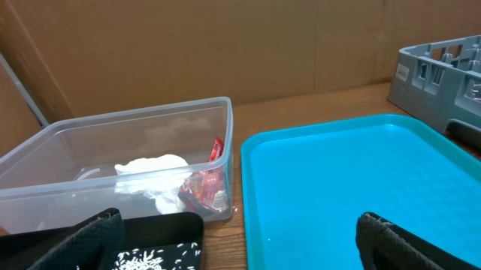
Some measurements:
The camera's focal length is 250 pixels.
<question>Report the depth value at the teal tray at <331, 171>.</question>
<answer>35.2 cm</answer>
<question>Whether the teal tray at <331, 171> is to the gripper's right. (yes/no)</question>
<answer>Yes</answer>
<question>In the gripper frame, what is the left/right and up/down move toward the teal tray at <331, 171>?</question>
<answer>13.1 cm to the right / 12.9 cm down</answer>
